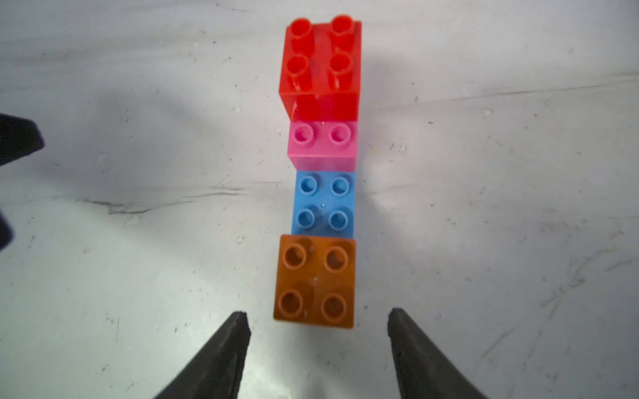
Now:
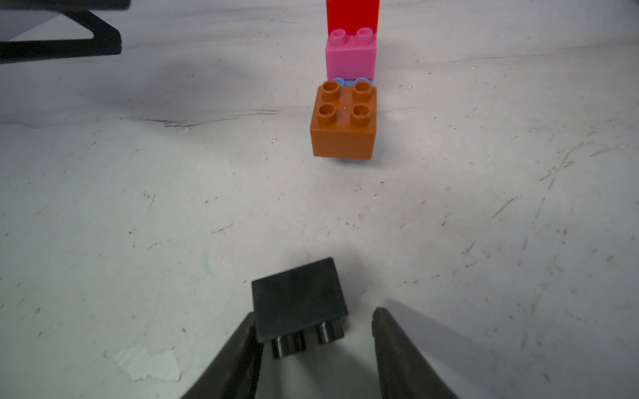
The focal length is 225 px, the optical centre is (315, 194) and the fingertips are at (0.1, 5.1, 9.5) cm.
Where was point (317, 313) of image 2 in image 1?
out of view
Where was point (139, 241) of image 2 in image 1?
[115, 380]
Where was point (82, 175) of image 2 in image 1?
[30, 289]
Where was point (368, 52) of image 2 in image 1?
[344, 160]
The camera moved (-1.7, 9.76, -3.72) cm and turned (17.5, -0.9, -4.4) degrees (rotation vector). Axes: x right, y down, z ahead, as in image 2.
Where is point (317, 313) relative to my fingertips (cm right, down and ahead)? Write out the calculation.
Match in image 1: out of view, so can't triangulate
Depth ≈ 7.9 cm
Right of the camera ≈ 0.1 cm
Down from the camera ≈ 3.9 cm
Offset = (right, down, depth) − fingertips = (0.1, 3.9, 7.9) − (0.1, 5.1, 9.5) = (0.0, -1.2, -1.6) cm
Would closing now pinch that exact spot? maybe
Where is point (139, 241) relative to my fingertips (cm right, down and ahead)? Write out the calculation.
Match in image 1: (115, 380)
Lens distortion: small
Corrected for the turn = (115, 380) rotated by (-17.5, 0.9, 4.4) degrees = (23, 509)
Disparity in y = 509 − 241 = 268 px
Pixels from centre = 509 − 194 = 315 px
Depth = (focal length × move down − pixels from centre × move ahead) ÷ disparity = (225 × 9.76 − 315 × (-3.72)) ÷ 268 = (2196 − (-1171.8)) ÷ 268 = 3367.8 ÷ 268 = 12.6 cm
Right of the camera = (x − centre x) × depth ÷ focal length = (139 − 315) × 12.6 ÷ 225 = -9.9 cm
Down from the camera = (y − centre y) × depth ÷ focal length = (241 − 194) × 12.6 ÷ 225 = 2.6 cm
Offset = (right, down, depth) − fingertips = (-9.9, 2.6, 12.6) − (0.1, 5.1, 9.5) = (-10.0, -2.5, 3.1) cm
Would closing now pinch that exact spot? no
